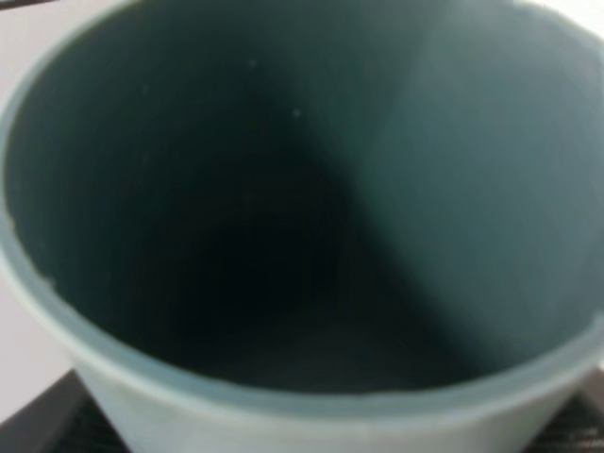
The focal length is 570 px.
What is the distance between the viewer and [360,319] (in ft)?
0.54

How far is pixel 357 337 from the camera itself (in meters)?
0.17
